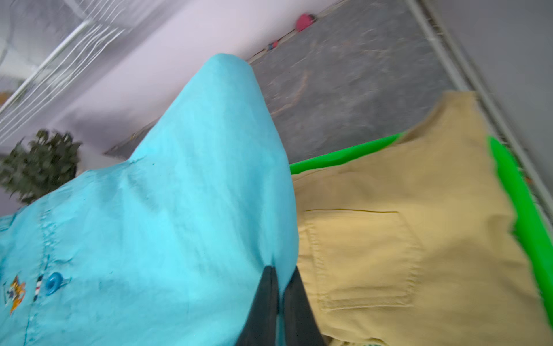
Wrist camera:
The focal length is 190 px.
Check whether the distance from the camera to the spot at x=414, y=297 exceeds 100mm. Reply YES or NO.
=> YES
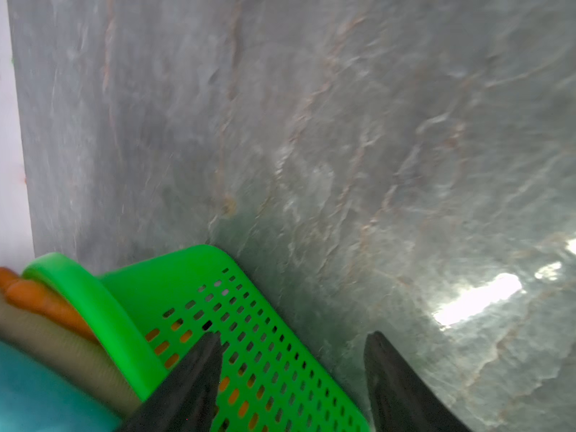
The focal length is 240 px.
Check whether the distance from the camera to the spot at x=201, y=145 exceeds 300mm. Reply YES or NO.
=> NO
